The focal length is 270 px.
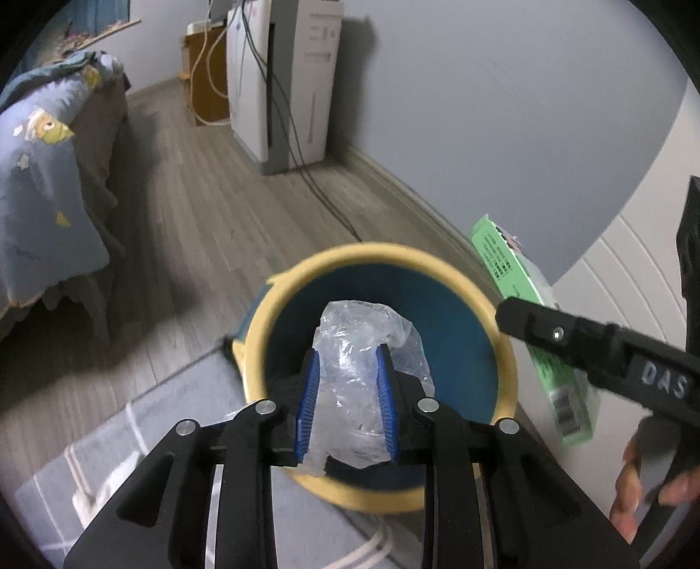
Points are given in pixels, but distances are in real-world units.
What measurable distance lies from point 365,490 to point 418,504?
4.4cm

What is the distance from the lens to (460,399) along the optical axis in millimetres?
296

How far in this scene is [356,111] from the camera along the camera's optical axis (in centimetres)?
69.8

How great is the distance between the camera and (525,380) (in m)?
0.435

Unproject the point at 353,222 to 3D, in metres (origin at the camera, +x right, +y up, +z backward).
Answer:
(0.006, 0.176, -0.699)

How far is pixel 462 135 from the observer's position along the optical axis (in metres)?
0.483

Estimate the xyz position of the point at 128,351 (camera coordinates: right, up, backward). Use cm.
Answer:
(-46.6, -13.1, -41.1)

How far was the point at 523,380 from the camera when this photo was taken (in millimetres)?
442

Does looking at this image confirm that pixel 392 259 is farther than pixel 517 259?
Yes

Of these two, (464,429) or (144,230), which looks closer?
(464,429)

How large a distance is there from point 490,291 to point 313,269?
0.504 m

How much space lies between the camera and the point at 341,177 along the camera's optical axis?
817mm

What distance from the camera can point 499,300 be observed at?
0.582 m

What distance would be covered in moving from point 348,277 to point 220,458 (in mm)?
245

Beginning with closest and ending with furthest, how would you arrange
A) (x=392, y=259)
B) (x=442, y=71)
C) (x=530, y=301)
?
(x=530, y=301), (x=392, y=259), (x=442, y=71)

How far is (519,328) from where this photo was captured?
0.104 m

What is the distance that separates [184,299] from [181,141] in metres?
0.871

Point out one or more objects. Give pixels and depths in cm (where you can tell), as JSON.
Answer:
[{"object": "white tissue", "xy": [110, 482]}, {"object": "box", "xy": [503, 258], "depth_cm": 12.0}, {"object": "grey checked rug", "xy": [153, 420], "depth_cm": 18.0}, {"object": "yellow-rimmed blue bin", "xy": [376, 252], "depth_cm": 28.6}, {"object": "white appliance", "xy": [302, 88], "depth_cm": 59.1}, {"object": "crumpled clear plastic bag", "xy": [355, 372]}]
